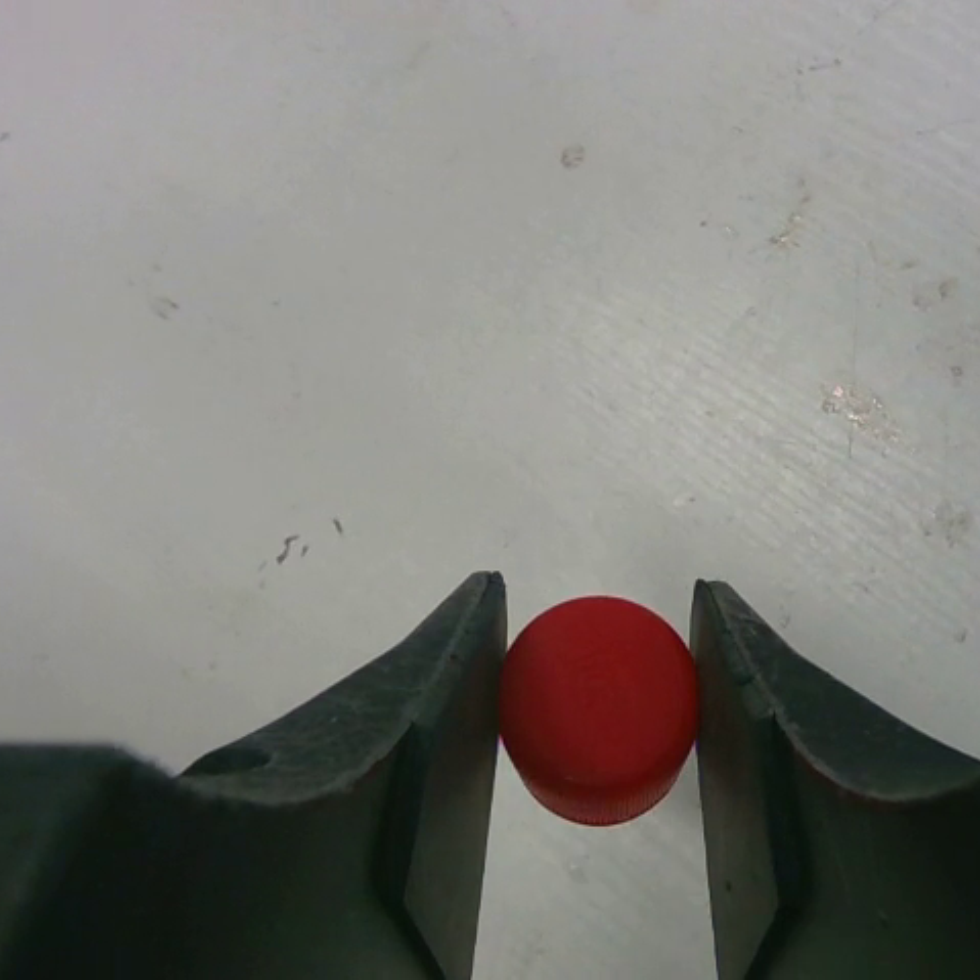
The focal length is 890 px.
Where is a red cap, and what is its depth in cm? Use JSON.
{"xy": [600, 702], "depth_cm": 13.1}
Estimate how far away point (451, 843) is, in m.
0.095
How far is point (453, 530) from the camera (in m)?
0.231
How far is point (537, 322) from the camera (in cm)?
23.4
